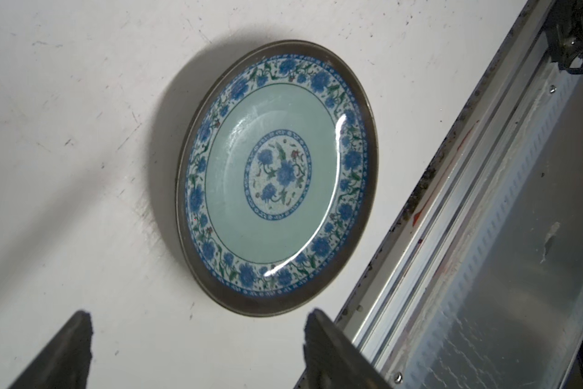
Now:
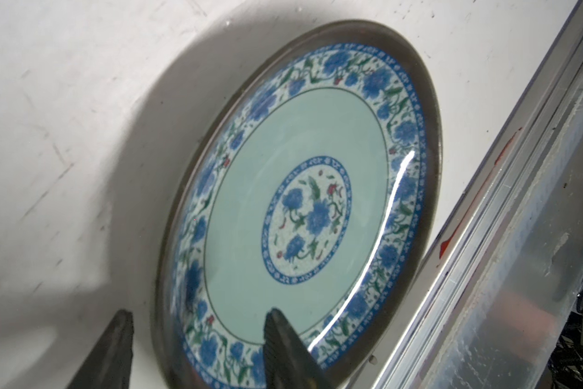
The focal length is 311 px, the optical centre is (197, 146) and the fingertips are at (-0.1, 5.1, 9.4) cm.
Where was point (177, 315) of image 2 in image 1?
[188, 214]
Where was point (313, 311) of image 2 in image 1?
[287, 245]
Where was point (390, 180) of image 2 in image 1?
[342, 153]
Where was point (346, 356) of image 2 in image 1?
[313, 282]
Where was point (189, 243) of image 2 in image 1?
[195, 170]
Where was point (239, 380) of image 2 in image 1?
[230, 279]
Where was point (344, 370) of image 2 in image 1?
[311, 291]
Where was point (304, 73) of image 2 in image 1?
[266, 72]
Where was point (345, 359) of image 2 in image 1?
[312, 284]
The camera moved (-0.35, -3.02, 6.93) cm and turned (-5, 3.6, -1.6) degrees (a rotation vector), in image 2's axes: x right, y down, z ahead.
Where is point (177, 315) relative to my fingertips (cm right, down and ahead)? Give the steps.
Match in image 1: (188, 214)
Lens distortion: small
Without the rotation = (188, 214) rotated by (5, -3.6, 1.6) degrees = (167, 186)
Shift in y = 186 − 315 = -129 px
Pixels from centre = 186 − 146 = 40 px
Depth = (focal length × move down − pixels from centre × move ahead) ÷ shift = (311 × (-3.02) − 40 × 6.93) ÷ (-129) = (-939.22 − 277.2) ÷ (-129) = -1216.42 ÷ (-129) = 9.4 cm
Right of the camera ≈ -0.6 cm
Down from the camera ≈ 4.8 cm
From the fingertips = (right, down, depth) − fingertips = (-0.6, 4.8, 9.4) − (-0.1, 5.1, 9.4) = (-0.5, -0.3, 0.0) cm
If I closed now, would that point be between the fingertips? yes
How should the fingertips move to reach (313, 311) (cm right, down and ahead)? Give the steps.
Match in image 1: (287, 245)
Lens distortion: small
Without the rotation = (287, 245) rotated by (5, -3.6, 1.6) degrees = (262, 217)
Shift in y = 217 − 311 = -94 px
Pixels from centre = 217 − 146 = 71 px
Depth = (focal length × move down − pixels from centre × move ahead) ÷ shift = (311 × (-3.02) − 71 × 6.93) ÷ (-94) = (-939.22 − 492.03) ÷ (-94) = -1431.25 ÷ (-94) = 15.2 cm
Right of the camera ≈ 5.7 cm
Down from the camera ≈ 7.5 cm
From the fingertips = (right, down, depth) − fingertips = (5.7, 7.5, 15.2) − (-0.1, 5.1, 9.4) = (5.8, 2.4, 5.8) cm
If I closed now, would that point be between the fingertips? no
